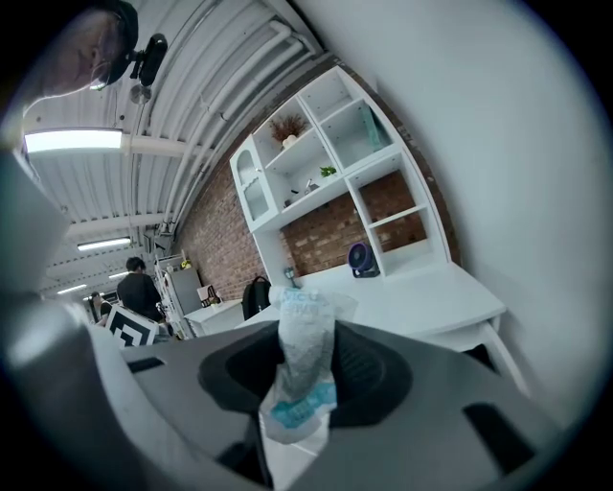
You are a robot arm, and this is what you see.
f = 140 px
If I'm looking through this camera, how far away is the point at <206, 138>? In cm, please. approx. 126.3 cm
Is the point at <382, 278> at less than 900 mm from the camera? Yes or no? yes
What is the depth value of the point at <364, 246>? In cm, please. approx. 72.2 cm
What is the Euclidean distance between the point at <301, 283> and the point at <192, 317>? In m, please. approx. 1.544 m
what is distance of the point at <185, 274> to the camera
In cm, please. approx. 208.2 cm
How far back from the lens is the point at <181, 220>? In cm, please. approx. 239.1 cm
